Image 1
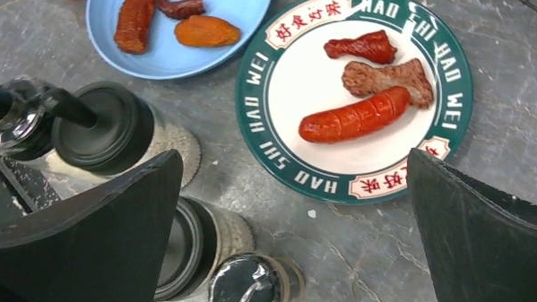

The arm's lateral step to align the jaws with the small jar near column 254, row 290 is 21 mm left.
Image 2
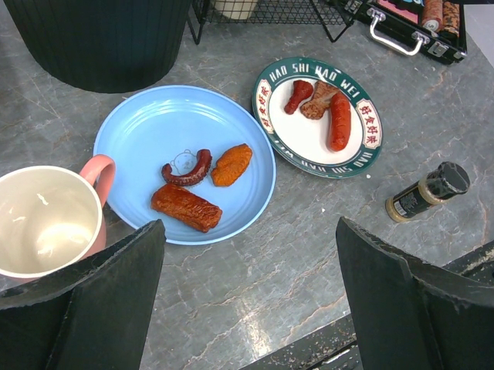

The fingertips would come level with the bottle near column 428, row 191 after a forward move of 162 mm.
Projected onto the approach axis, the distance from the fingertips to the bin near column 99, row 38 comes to 240 mm.
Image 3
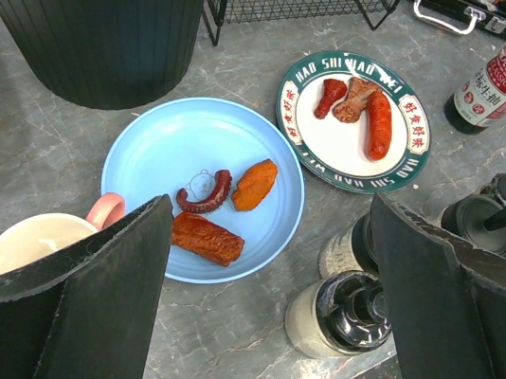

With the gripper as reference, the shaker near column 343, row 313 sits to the right.
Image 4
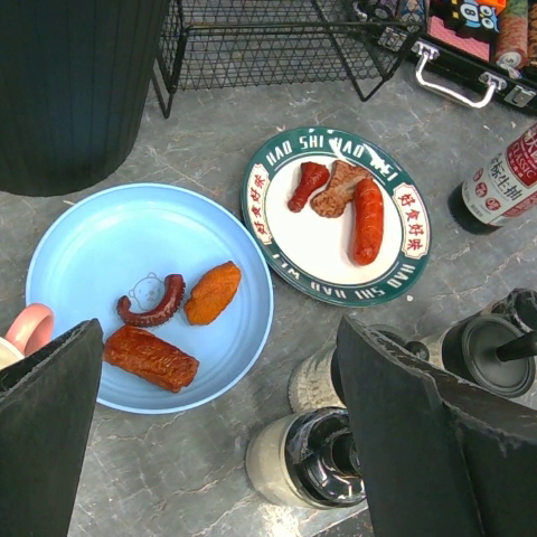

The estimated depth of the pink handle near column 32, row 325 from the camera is 300 mm.
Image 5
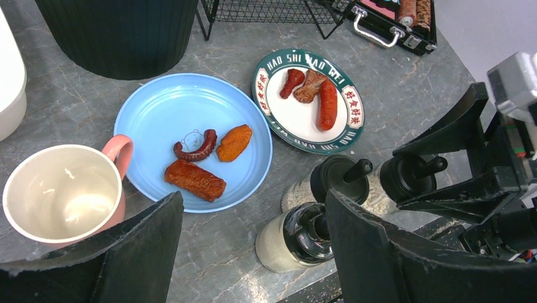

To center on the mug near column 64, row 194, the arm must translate left.
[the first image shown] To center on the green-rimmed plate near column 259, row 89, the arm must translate left.
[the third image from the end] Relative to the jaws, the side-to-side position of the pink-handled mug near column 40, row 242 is 170 mm left.
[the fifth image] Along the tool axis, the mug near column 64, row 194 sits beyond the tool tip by 76 mm.
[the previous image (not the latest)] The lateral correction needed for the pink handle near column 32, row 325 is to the left.
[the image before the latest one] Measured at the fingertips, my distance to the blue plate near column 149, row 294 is 272 mm.
